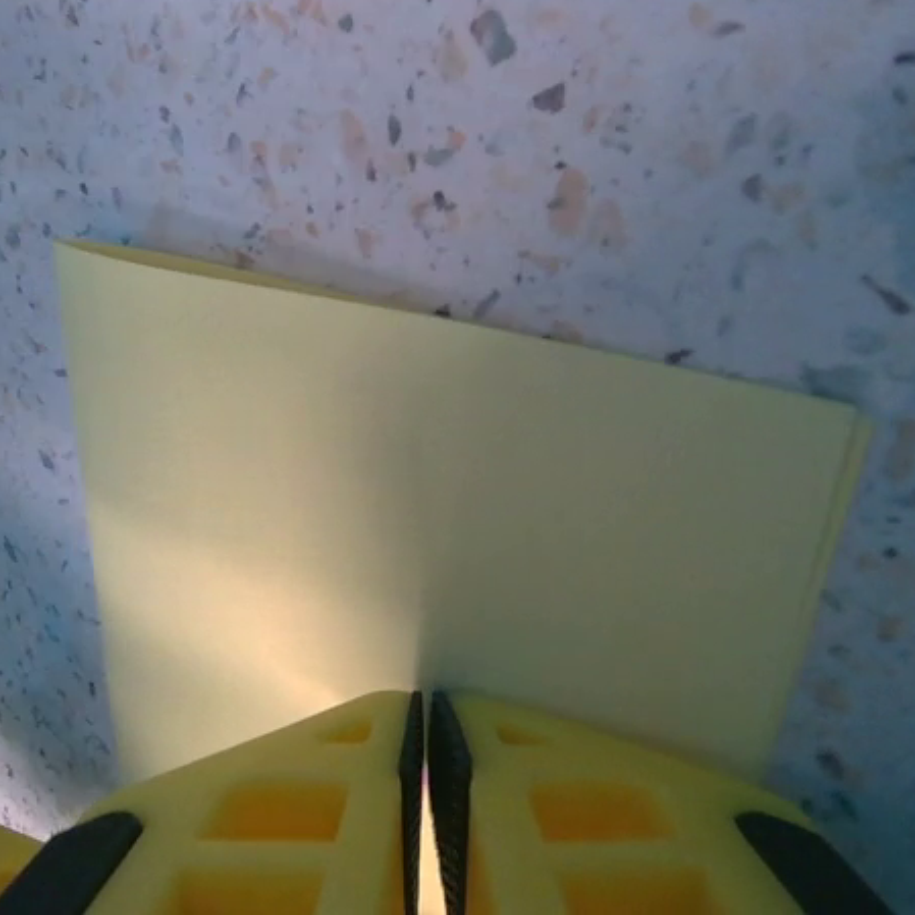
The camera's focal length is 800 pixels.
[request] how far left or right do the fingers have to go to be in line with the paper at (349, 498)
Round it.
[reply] 1 cm to the left.
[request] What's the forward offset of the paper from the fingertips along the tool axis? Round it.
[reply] 1 cm.
